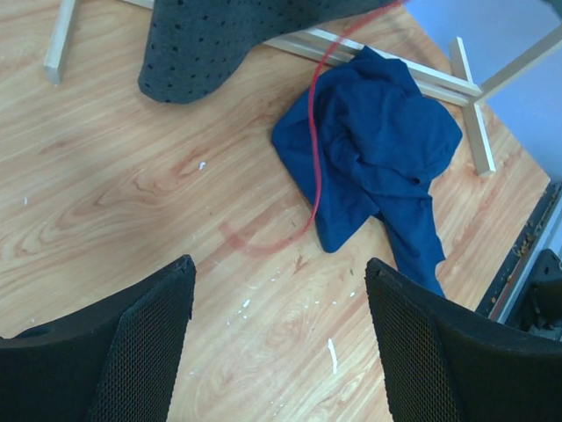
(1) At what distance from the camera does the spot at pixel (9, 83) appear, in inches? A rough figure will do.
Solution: Depth: 14 inches.
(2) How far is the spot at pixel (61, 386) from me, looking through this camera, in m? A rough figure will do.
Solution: It's 0.06 metres away.
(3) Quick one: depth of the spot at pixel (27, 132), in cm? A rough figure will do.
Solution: Maybe 35 centimetres.
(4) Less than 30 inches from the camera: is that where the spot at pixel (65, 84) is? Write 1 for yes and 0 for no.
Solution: 1
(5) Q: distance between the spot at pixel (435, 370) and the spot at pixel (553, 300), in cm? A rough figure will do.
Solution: Estimated: 54 centimetres.
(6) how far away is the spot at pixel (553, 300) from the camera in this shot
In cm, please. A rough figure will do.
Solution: Around 50 centimetres.
